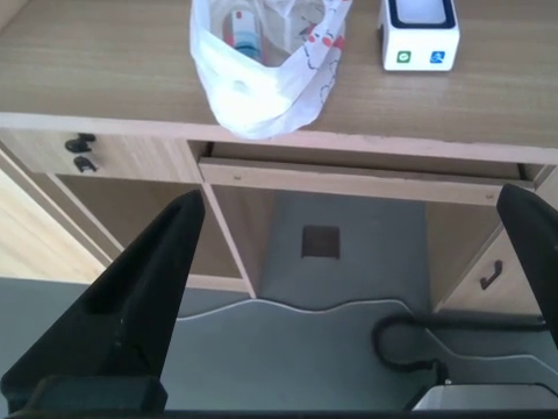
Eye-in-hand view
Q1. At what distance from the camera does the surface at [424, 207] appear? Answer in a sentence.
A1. The surface at [424, 207] is at a depth of 1.243 m.

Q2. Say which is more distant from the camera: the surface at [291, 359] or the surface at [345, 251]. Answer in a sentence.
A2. Between the surface at [345, 251] and the surface at [291, 359], the one that lies farther from the camera is the surface at [345, 251].

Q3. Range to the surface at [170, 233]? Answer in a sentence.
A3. In camera coordinates, the surface at [170, 233] has a depth of 0.110 m.

